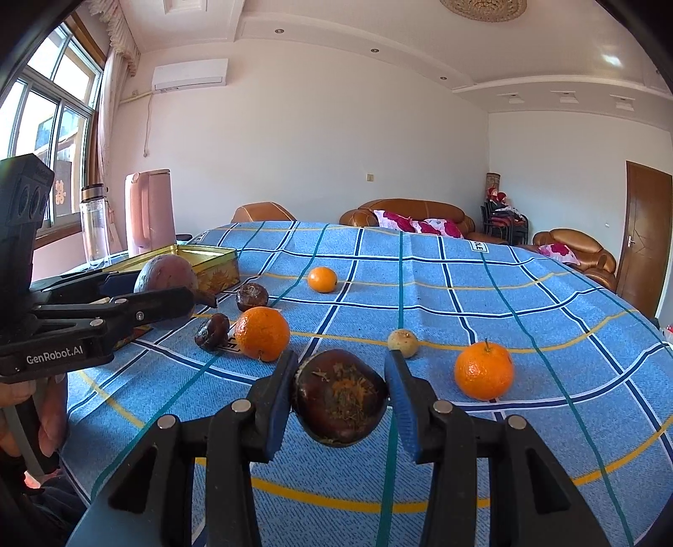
**Question:** To grab the smaller orange fruit seen at 321,278 from the side while staying clear of the round bright orange seen at 484,367, approach from its right or left side, camera's view?
**Answer:** Left.

**Question:** If the smaller orange fruit seen at 321,278 were shoved sideways into the round bright orange seen at 484,367, which side of the smaller orange fruit seen at 321,278 would take the hit, right or left, as the camera sees it?
**Answer:** Right.

**Question:** If something moved straight from the lens to each object at the same pace, which trip, to the dark brown chestnut-like fruit seen at 340,397 or the round bright orange seen at 484,367, would be quicker?
**Answer:** The dark brown chestnut-like fruit.

**Question:** Suppose a radar at the camera lens pinged once. Would the echo off the round bright orange seen at 484,367 arrive before the echo off the smaller orange fruit seen at 321,278?
**Answer:** Yes.

